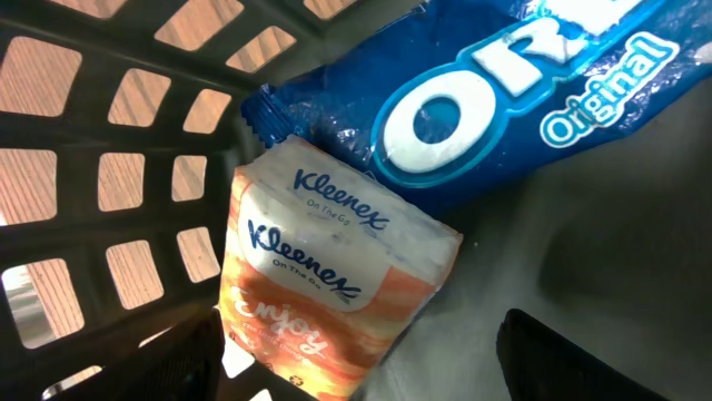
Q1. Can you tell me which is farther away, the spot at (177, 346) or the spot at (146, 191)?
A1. the spot at (146, 191)

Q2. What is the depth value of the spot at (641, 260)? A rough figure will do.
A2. 10 cm

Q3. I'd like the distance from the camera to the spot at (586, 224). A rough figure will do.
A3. 10 cm

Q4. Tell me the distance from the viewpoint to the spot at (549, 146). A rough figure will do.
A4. 9 cm

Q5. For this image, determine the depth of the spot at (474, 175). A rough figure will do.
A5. 9 cm

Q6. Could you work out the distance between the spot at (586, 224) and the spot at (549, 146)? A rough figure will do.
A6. 3 cm

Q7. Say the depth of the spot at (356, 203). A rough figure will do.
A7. 9 cm

